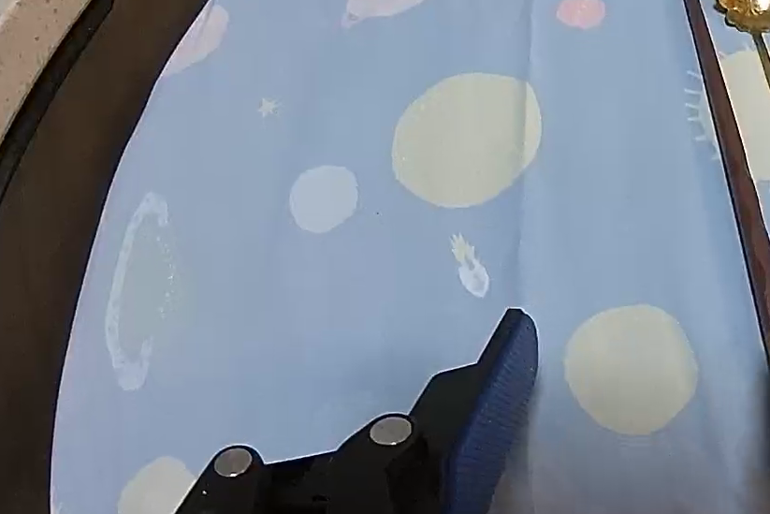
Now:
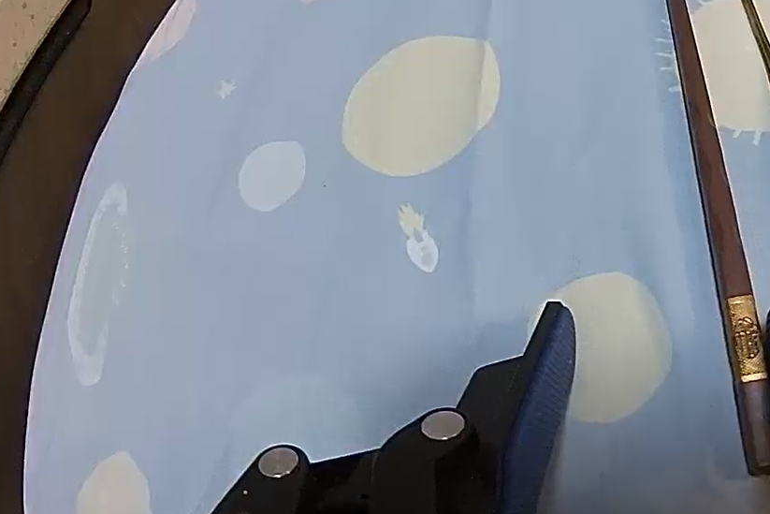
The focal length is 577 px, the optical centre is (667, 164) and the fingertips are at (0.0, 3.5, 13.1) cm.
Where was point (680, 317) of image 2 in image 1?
[709, 345]
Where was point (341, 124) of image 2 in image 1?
[391, 154]
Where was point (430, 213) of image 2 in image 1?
[481, 244]
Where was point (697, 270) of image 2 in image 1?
[736, 306]
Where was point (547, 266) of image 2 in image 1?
[591, 298]
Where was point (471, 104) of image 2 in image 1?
[516, 141]
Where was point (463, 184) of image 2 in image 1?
[513, 219]
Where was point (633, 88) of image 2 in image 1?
[666, 138]
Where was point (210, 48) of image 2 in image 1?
[245, 64]
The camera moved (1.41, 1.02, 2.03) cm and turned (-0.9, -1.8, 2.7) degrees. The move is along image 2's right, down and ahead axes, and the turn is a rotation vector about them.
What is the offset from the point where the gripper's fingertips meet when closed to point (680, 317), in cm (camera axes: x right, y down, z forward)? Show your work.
Match in image 1: (709, 345)
Lens distortion: small
Without the rotation = (709, 345) rotated by (0.9, 1.8, -2.7) degrees = (735, 333)
Disparity in x = 735 - 680 = 55 px
Pixels from centre = 735 - 667 = 68 px
Depth = (focal length * move right - pixels from centre * move ahead) / disparity = (577 * 1.41 - 68 * 2.03) / 55 = (813.57 - 138.04) / 55 = 675.53 / 55 = 12.3 cm
Right of the camera = (x - centre x) * depth / focal length = (680 - 667) * 12.3 / 577 = 0.3 cm
Down from the camera = (y - centre y) * depth / focal length = (317 - 164) * 12.3 / 577 = 3.3 cm
Offset = (right, down, depth) - fingertips = (0.3, 3.3, 12.3) - (0.0, 3.5, 13.1) = (0.3, -0.2, -0.8) cm
Between the fingers? yes
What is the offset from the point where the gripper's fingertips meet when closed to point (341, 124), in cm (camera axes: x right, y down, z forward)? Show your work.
Match in image 1: (391, 154)
Lens distortion: too large to triangulate
Depth ≈ 15.5 cm
Right of the camera ≈ -9.9 cm
Down from the camera ≈ -1.2 cm
Offset = (right, down, depth) - fingertips = (-9.9, -1.2, 15.5) - (0.0, 3.5, 13.1) = (-9.9, -4.7, 2.4) cm
Between the fingers? no
